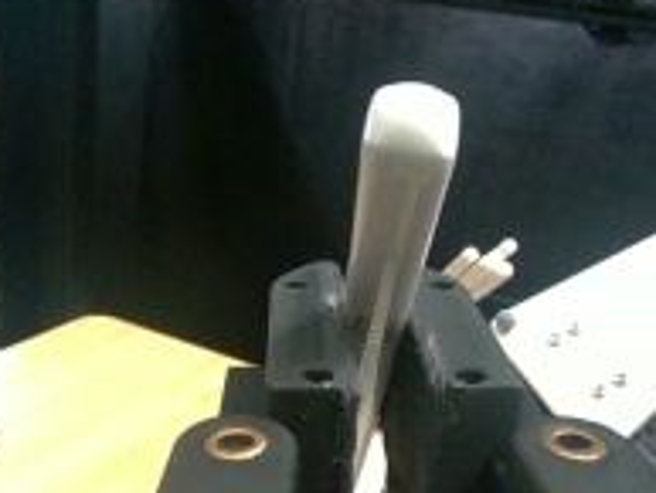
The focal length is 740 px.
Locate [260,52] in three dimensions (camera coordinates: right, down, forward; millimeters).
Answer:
(-135, -377, 1476)

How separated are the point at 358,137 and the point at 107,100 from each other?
0.546m

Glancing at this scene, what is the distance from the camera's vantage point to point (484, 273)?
370mm

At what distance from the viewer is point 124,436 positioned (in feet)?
1.743

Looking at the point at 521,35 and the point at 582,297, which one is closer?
the point at 582,297

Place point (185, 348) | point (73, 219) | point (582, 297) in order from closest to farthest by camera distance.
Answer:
point (582, 297) < point (185, 348) < point (73, 219)

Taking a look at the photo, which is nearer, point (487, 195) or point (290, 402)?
point (290, 402)

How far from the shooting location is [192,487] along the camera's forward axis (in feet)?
0.211

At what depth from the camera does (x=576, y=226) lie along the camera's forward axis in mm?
1308

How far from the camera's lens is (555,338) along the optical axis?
22.8 centimetres

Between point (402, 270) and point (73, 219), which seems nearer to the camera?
point (402, 270)

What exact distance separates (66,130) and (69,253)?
258mm

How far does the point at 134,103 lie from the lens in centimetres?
159.4

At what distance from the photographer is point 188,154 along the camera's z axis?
1.599 m

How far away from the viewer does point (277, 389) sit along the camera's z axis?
7.7 centimetres

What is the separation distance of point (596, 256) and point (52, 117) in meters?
1.067

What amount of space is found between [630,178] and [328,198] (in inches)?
21.72

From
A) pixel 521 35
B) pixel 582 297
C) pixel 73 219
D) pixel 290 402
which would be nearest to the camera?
pixel 290 402

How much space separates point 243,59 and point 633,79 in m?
0.719

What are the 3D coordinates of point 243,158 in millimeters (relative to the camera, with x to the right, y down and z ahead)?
(-178, -181, 1547)

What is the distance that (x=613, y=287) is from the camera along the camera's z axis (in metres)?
0.234

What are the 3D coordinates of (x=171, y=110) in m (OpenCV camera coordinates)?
(-0.335, -0.288, 1.587)

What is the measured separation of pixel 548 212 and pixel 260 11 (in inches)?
26.10
